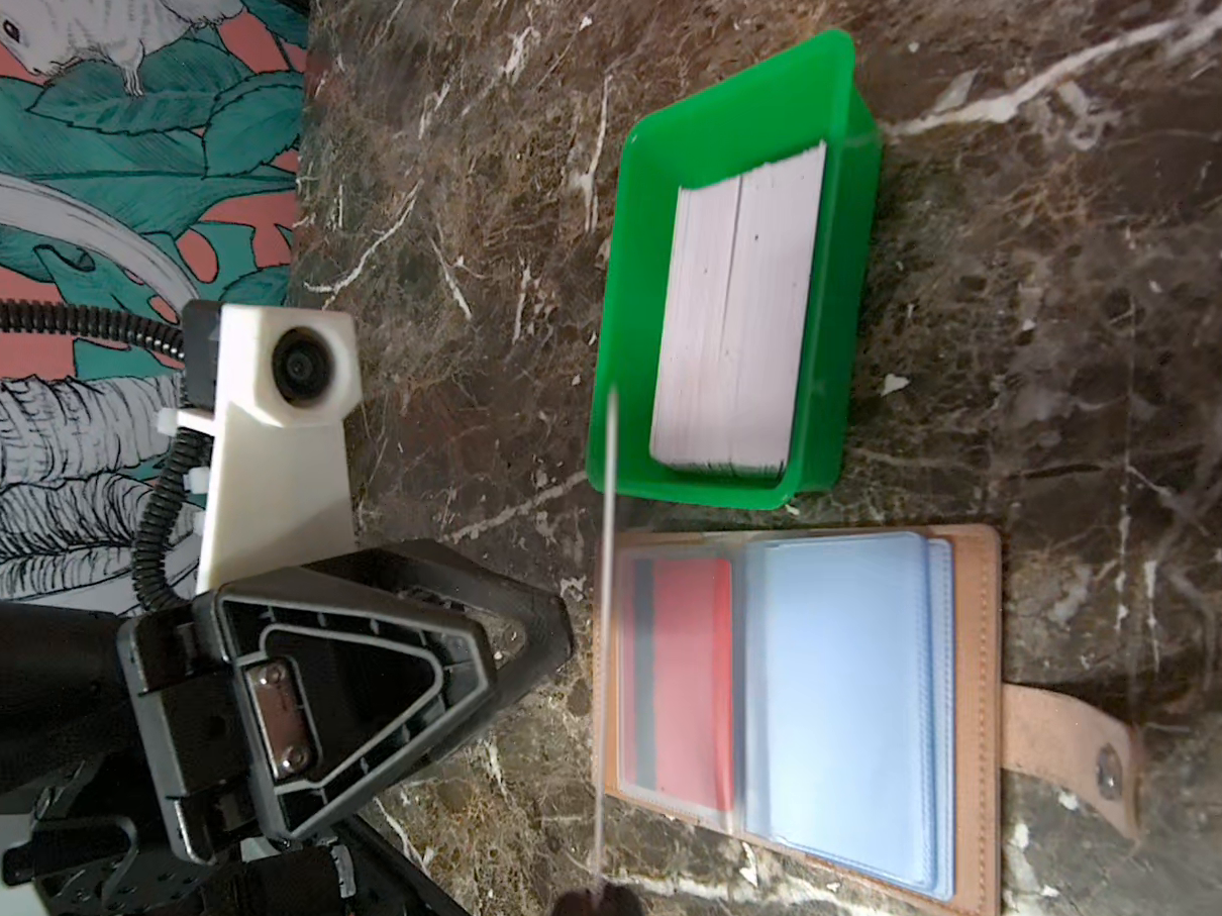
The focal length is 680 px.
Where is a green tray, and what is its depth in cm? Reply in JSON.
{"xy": [789, 104], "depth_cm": 21.8}
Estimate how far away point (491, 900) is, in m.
0.36
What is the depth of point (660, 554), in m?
0.28
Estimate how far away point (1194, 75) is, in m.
0.17
